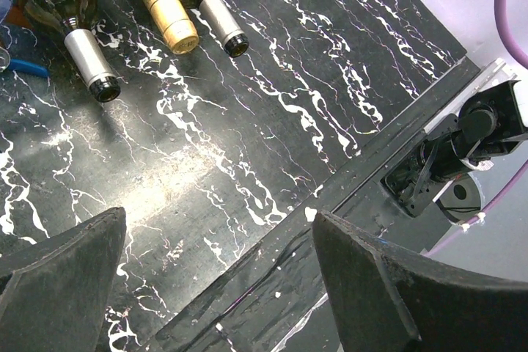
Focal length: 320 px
the black cap near x=104, y=88 left or right of hand:
left
tool tip to the wine bottle near x=61, y=17 along axis (metres):
0.23
depth reading for the black cap near x=104, y=88 (metres):
0.30
the wine bottle near x=61, y=17 side relative to gripper (left/right):
left
